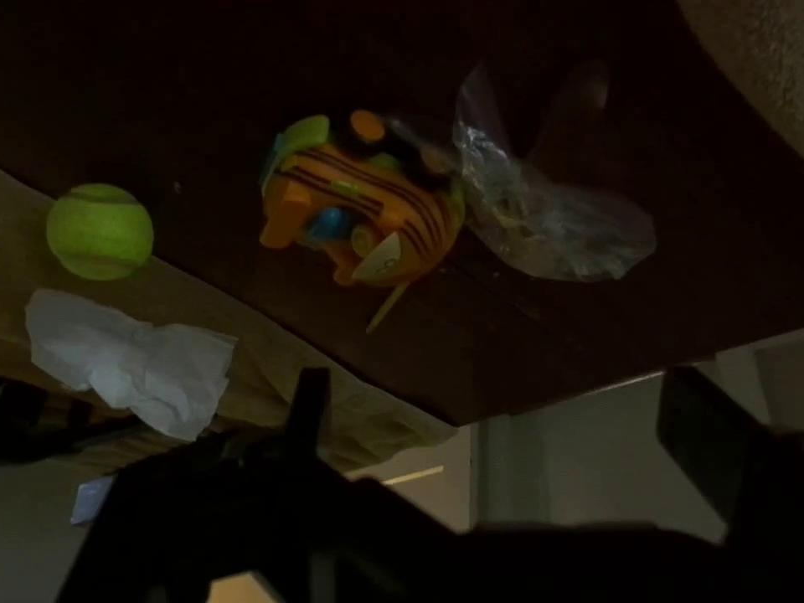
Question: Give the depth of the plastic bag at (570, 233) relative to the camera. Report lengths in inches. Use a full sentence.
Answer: The estimated depth of the plastic bag at (570, 233) from the camera is 13.5 in.

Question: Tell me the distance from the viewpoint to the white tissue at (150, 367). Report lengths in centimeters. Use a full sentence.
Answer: Along the camera's viewing axis, the white tissue at (150, 367) is 52.5 cm out.

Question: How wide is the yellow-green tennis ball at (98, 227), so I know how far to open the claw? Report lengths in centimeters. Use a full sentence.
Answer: The estimated width of the yellow-green tennis ball at (98, 227) is 5.9 cm.

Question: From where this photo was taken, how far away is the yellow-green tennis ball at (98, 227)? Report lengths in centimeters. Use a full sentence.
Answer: The yellow-green tennis ball at (98, 227) sits 37.3 cm from the camera.

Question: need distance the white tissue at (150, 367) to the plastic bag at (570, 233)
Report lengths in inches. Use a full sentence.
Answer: The plastic bag at (570, 233) lies at a distance from the white tissue at (150, 367) of about 14.4 in.

